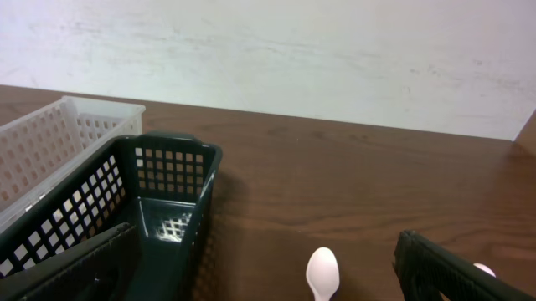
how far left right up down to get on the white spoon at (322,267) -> Right 5.9 centimetres, down 16.0 centimetres
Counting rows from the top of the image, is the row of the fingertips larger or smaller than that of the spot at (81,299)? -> Smaller
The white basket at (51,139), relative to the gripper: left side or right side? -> Left
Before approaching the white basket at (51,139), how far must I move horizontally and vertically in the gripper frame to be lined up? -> Left 27.9 centimetres, down 6.2 centimetres
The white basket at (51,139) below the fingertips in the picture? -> No
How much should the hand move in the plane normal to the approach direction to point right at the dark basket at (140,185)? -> Left 16.2 centimetres, down 11.5 centimetres
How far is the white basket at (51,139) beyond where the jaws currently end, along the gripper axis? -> Approximately 24.9 centimetres
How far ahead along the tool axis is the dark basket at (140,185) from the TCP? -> Approximately 22.4 centimetres
